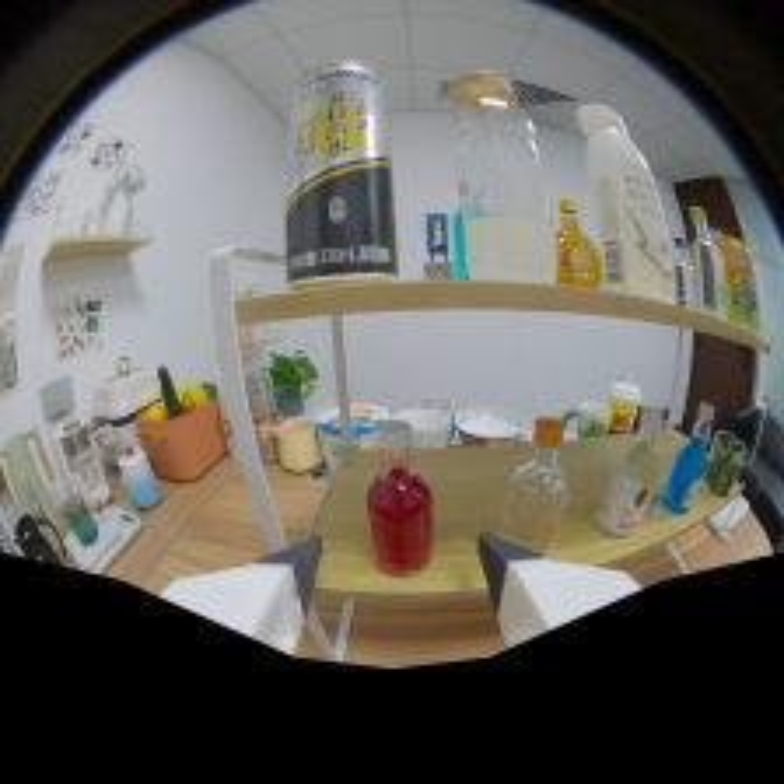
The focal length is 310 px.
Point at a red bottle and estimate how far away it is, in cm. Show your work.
Location: (400, 516)
Endpoints: (369, 498), (432, 498)
Span in pixels = 432 - 369 = 63 px
Physical span ~ 3.4 cm
Depth = focal length * physical span / span in pixels = 310 * 3.4 / 63 = 16.7 cm
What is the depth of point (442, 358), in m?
1.941
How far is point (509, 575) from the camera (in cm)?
8.7
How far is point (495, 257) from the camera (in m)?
0.123
